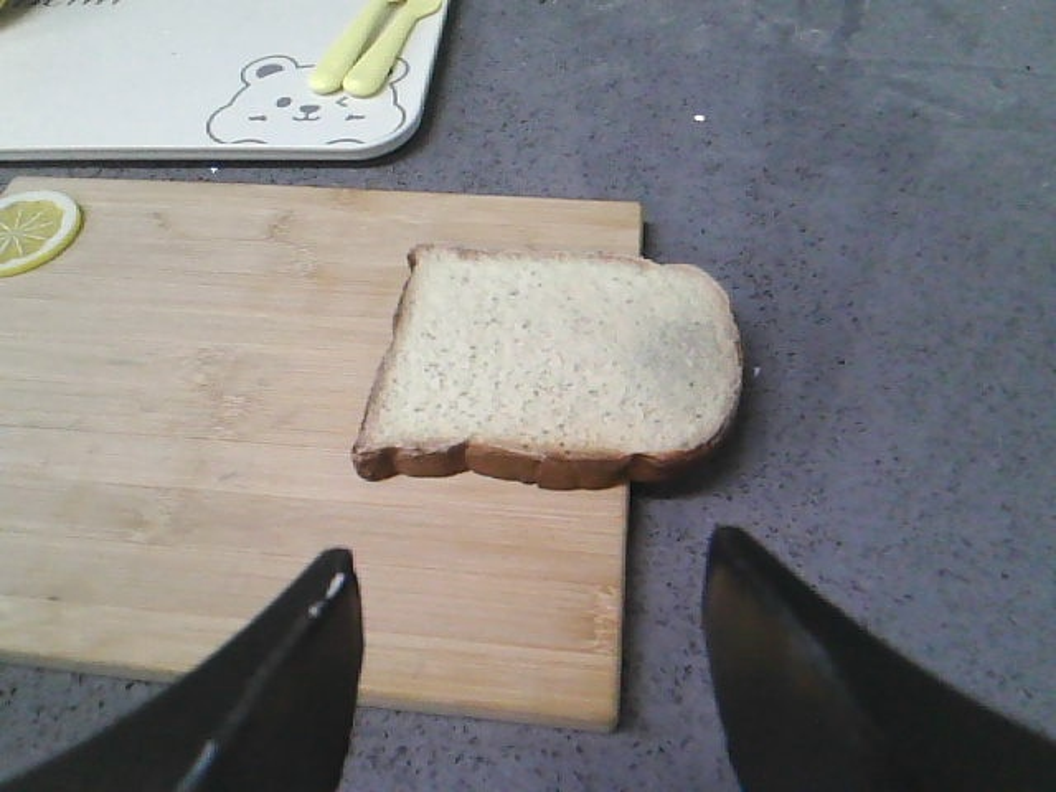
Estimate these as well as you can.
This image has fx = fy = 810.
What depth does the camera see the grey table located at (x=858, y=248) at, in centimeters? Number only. 38.7
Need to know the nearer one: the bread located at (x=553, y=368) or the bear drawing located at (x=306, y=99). bread
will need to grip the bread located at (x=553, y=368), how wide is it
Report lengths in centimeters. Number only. 13.7
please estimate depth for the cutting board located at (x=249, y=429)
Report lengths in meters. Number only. 0.320
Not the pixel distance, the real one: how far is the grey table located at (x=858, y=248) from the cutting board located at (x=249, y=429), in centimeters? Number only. 28.6
